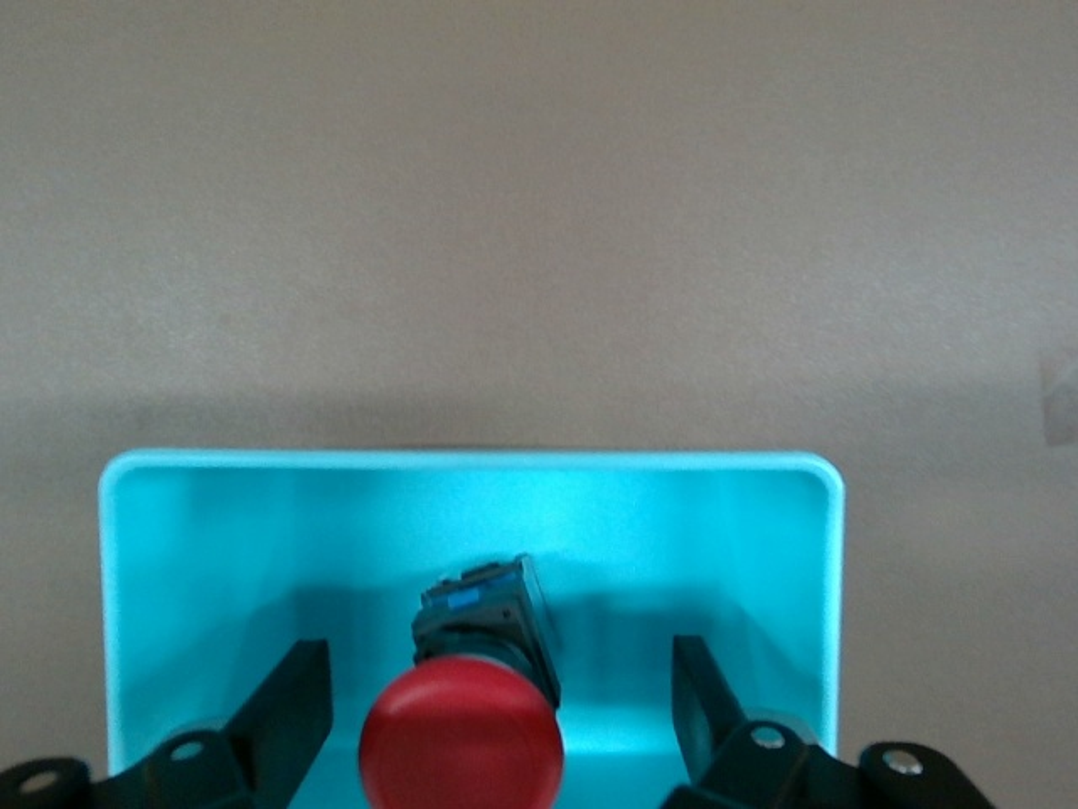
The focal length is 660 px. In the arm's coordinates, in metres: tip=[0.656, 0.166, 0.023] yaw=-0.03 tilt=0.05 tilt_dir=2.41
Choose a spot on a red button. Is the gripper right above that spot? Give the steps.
Red button: at (460, 759)
Going straight down, the gripper lands at: (503, 658)
Gap right in the picture ≈ -0.003 m
Gap up in the picture ≈ -0.001 m
Picture right, in the arm's axes = (cos(yaw), sin(yaw)) = (cos(-0.03), sin(-0.03)) = (1.000, -0.030)
Picture up, in the arm's axes = (-sin(yaw), cos(yaw)) = (0.030, 1.000)
Move = gap right × picture right + gap up × picture up = -0.003 × (1.000, -0.030) + (-0.001) × (0.030, 1.000) = (-0.003, -0.001) m
Goal = tip + move = (0.656, 0.166) + (-0.003, -0.001) = (0.653, 0.165) m
Length of the move = √((-0.003)² + (-0.001)²) = 0.003 m
Lined up (within 0.02 m)? 0.003 < 0.02, so yes
